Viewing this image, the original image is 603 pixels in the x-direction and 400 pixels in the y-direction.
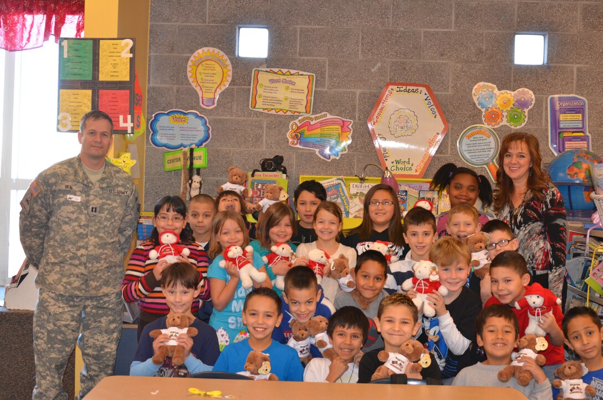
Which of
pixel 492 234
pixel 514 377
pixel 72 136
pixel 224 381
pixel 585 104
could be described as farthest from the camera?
pixel 72 136

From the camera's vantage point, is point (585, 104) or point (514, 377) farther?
point (585, 104)

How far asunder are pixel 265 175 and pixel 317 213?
138 centimetres

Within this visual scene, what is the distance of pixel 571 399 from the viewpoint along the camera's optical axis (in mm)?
2264

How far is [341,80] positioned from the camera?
445cm

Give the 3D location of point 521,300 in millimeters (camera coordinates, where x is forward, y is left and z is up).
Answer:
(2480, -912, -418)

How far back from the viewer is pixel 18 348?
11.2ft

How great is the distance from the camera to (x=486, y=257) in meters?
2.68

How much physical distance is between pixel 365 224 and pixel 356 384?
1.46 m

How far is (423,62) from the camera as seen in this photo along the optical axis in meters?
4.43

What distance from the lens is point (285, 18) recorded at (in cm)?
443

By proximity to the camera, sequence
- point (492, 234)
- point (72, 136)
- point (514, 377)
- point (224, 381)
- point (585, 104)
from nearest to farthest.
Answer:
point (224, 381) → point (514, 377) → point (492, 234) → point (585, 104) → point (72, 136)

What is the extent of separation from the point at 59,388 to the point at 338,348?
54.3 inches

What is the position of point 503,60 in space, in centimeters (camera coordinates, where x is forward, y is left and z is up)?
(443, -150, 103)

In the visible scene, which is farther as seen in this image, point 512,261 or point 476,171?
point 476,171

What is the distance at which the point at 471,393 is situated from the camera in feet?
5.11

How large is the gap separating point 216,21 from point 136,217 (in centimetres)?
203

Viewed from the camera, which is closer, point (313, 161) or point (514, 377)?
point (514, 377)

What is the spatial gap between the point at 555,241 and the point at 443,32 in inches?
86.8

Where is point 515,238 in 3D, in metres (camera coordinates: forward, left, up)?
(2.78, -0.99, -0.18)

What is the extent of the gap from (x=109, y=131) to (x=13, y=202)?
2.98 metres

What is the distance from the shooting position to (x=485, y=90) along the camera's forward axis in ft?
14.5

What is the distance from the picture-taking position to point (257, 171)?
14.0 feet
